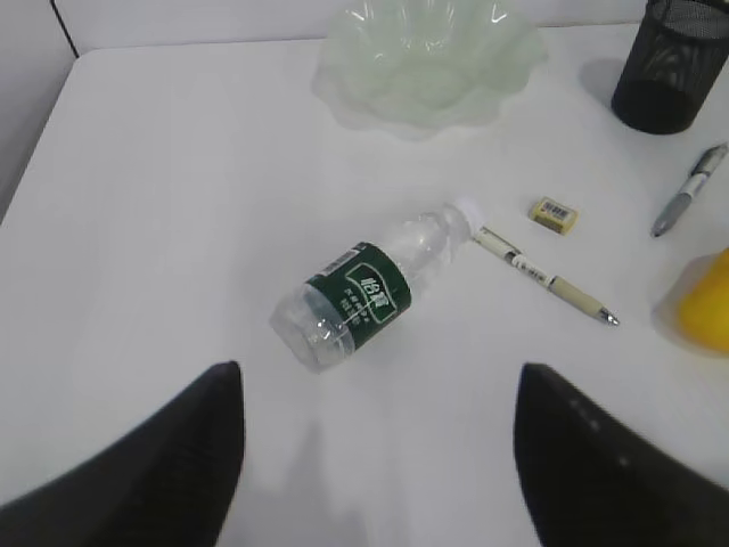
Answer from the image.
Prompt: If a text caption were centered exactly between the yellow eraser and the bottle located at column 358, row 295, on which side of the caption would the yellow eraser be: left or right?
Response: Right

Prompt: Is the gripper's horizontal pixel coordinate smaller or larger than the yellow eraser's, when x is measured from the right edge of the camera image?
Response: Larger

